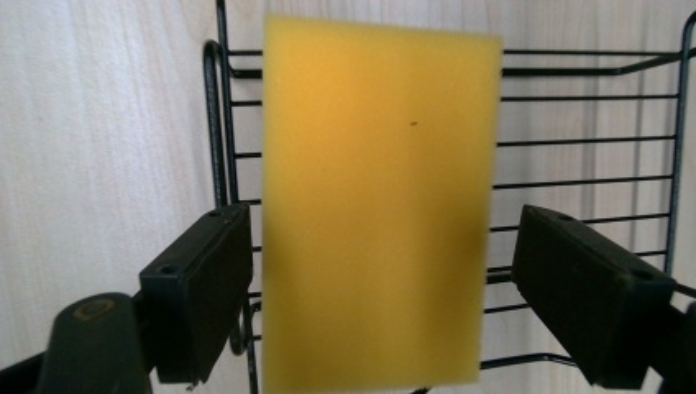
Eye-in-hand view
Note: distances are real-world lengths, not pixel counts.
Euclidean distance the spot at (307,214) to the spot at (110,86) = 115 mm.
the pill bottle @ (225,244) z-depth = Not visible.
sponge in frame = Y.
